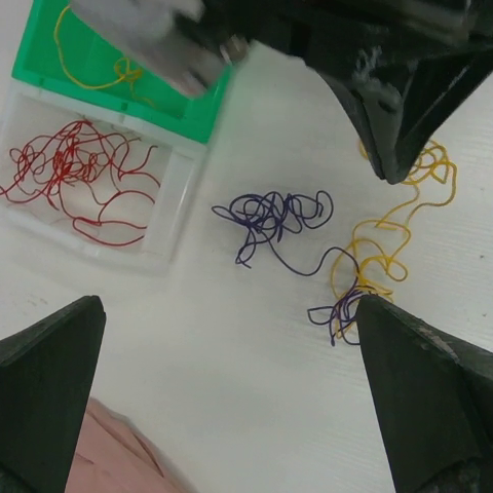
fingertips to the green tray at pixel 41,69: 0.360 meters.
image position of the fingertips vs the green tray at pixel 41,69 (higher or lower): Lower.
